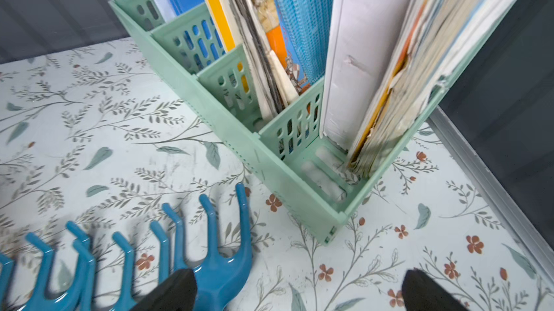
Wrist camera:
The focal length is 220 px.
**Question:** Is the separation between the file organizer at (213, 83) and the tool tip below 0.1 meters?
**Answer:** nope

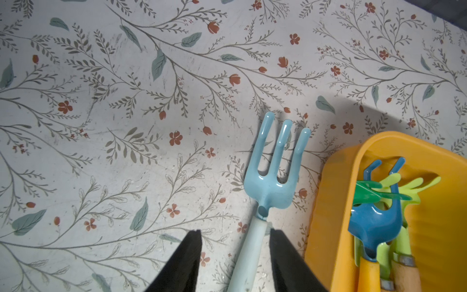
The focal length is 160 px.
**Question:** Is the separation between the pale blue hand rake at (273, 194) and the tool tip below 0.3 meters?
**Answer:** yep

